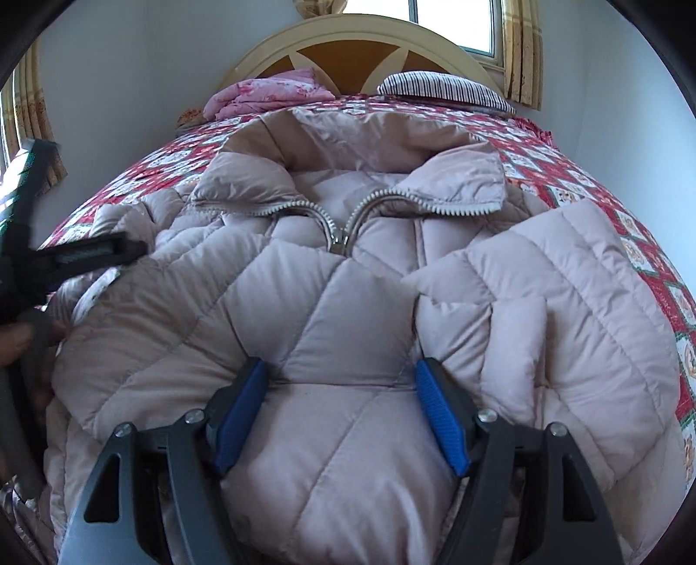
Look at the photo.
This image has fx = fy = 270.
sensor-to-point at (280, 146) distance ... 0.232 metres.
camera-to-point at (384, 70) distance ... 1.031 metres.
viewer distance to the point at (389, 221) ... 0.176 metres.
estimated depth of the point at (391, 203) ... 0.180 metres.
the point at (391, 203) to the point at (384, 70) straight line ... 1.449 metres.
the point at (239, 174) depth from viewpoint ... 0.179 metres.
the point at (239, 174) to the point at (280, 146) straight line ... 0.080 metres.
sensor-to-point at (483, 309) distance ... 0.103 metres.
